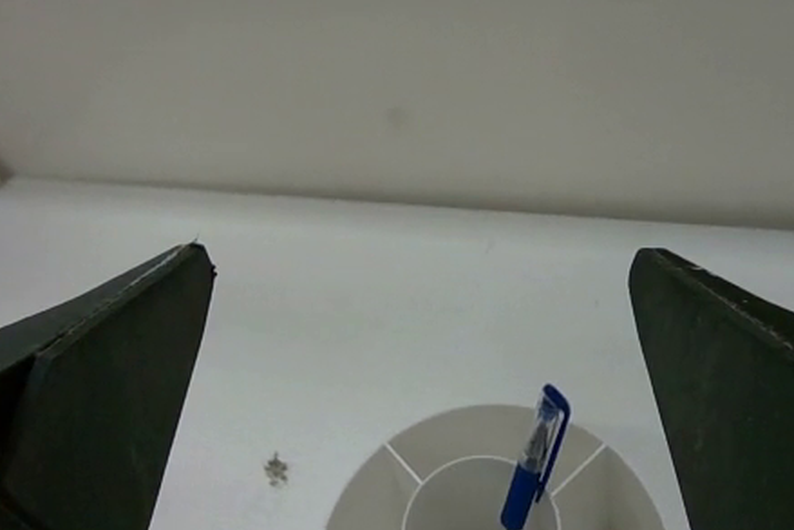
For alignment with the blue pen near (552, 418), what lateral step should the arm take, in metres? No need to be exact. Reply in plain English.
Estimate: 0.05 m right.

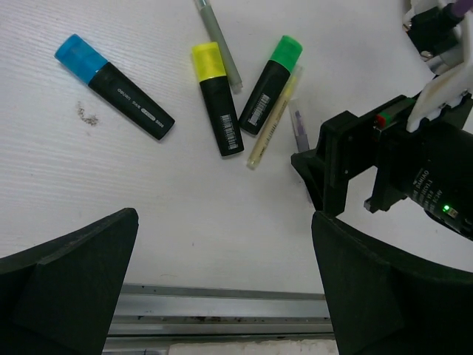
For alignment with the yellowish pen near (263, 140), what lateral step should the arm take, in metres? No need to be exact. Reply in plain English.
Estimate: 0.03 m right.

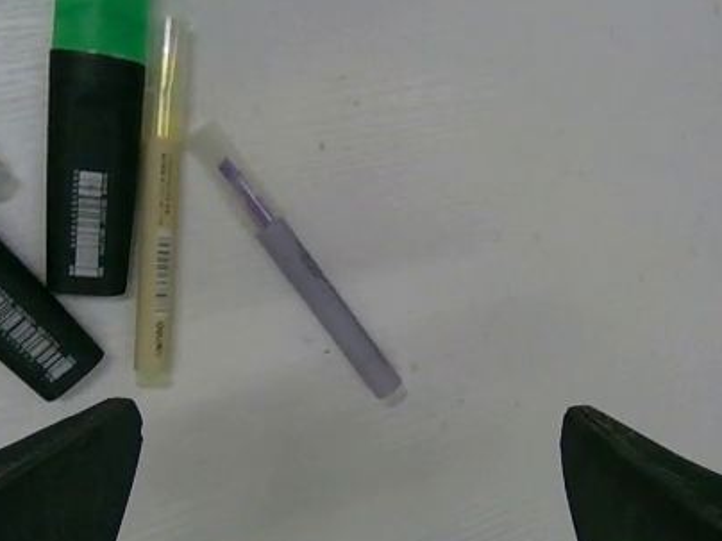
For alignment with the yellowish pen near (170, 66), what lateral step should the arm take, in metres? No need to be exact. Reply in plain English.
Estimate: 0.06 m left.

